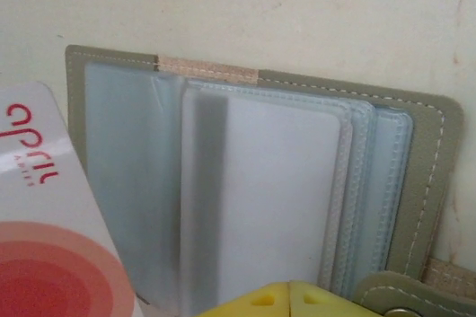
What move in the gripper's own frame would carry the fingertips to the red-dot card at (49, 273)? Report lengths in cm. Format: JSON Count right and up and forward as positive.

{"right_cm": -6.7, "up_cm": 0.4, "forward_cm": 0.5}

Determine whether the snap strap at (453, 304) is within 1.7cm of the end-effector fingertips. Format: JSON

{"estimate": false}

